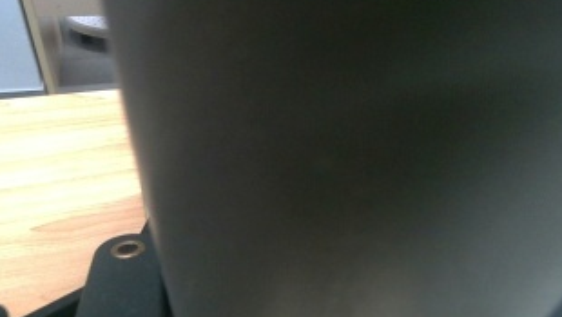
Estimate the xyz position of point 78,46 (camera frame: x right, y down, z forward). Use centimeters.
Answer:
(-88.0, -48.9, 165.0)

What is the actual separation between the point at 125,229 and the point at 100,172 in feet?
0.21

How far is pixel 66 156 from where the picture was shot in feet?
1.00

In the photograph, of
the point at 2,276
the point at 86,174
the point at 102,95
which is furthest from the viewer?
the point at 102,95

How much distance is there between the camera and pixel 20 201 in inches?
10.32

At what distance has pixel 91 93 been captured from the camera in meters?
0.38

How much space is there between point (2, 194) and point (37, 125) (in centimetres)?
8.9

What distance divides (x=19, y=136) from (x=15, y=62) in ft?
3.56

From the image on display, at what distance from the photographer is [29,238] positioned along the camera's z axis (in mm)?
241

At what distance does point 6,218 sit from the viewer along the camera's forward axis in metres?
0.25

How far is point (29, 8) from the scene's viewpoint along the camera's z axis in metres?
1.10

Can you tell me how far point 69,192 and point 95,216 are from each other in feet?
0.11

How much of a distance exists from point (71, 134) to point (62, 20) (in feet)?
5.28

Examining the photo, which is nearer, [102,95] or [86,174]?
[86,174]

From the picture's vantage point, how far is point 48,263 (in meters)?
0.23

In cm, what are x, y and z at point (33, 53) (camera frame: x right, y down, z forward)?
(-77.8, -33.1, 118.0)

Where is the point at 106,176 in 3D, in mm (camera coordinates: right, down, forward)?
(-135, 14, 295)

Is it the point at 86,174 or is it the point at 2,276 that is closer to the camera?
the point at 2,276

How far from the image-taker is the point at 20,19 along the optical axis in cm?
110.1

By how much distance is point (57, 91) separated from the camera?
1.34 m

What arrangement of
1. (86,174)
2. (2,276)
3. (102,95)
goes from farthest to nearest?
(102,95)
(86,174)
(2,276)

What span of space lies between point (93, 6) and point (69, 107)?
1.03 metres
